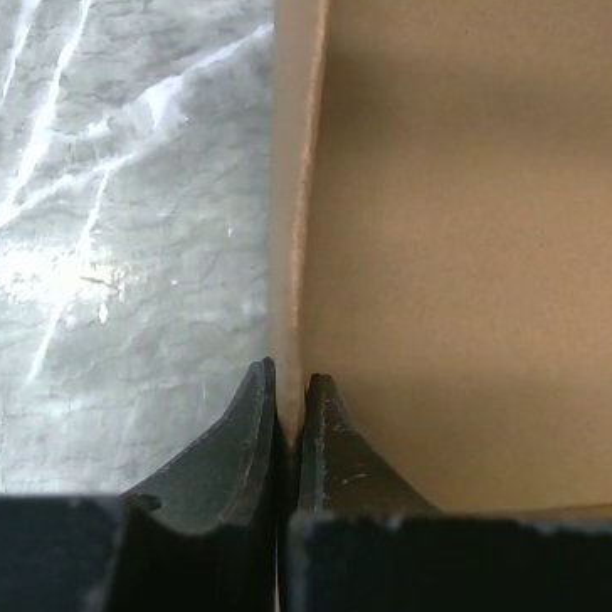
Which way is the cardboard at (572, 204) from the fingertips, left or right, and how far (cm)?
7.7 centimeters to the right

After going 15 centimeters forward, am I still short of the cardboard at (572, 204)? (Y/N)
N

